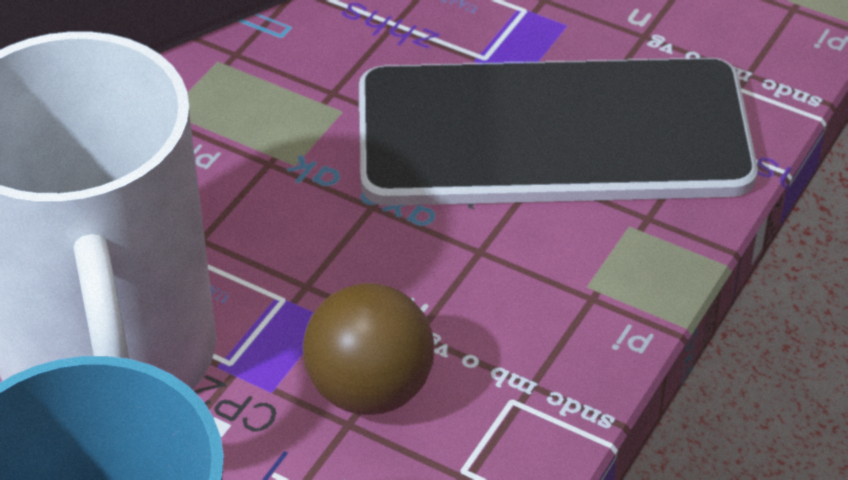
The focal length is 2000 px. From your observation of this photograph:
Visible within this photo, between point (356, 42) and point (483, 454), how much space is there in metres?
0.207

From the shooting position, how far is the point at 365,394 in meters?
0.635

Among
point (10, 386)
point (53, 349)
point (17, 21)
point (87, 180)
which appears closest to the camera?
point (10, 386)

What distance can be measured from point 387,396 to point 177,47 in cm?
21.2

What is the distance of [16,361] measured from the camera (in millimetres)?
643

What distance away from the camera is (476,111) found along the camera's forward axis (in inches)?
29.42

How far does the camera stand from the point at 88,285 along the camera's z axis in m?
0.577

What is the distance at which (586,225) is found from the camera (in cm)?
71.8

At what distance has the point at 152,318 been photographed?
0.628 metres

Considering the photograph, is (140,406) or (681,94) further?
(681,94)

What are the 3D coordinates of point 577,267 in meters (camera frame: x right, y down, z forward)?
(0.054, 0.010, 0.705)

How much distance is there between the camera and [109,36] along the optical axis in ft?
2.058

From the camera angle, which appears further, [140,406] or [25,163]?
[25,163]

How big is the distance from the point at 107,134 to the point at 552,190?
16.4cm

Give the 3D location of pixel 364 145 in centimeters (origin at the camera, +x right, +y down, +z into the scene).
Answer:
(-2.2, -3.5, 73.5)

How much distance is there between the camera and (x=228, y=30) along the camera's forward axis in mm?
792

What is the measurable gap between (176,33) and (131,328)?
186 mm
